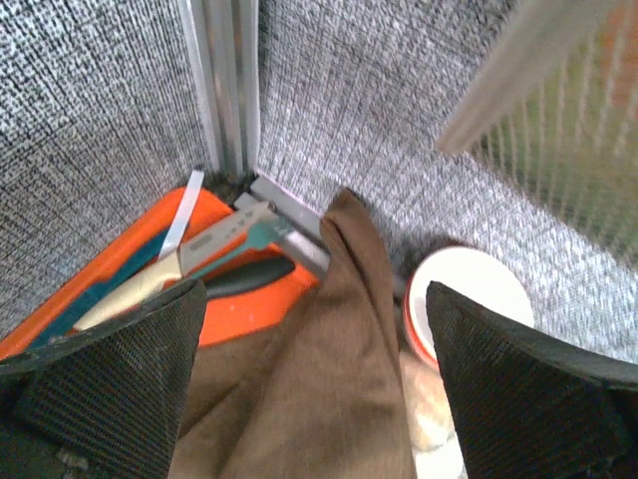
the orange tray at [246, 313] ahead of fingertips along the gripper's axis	0.109 meters
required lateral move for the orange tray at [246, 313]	left
